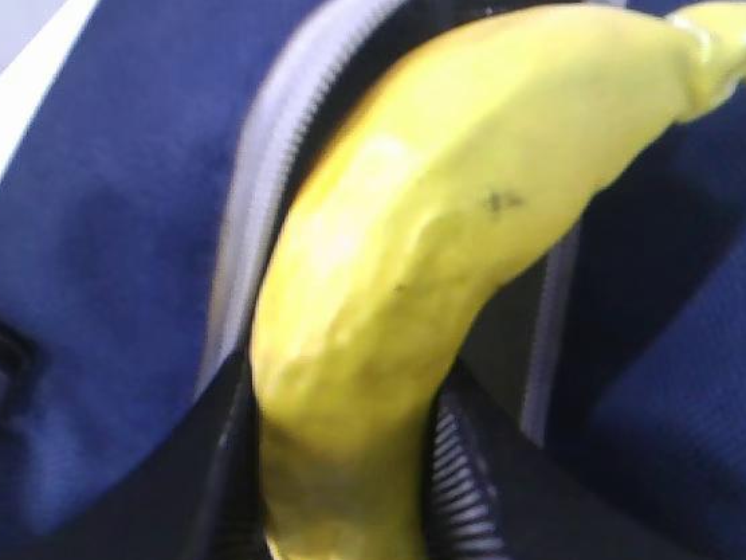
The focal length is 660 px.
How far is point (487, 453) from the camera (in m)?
0.083
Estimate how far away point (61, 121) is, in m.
0.114
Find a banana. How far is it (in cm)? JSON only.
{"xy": [470, 157], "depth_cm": 7.5}
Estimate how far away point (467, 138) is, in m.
0.075
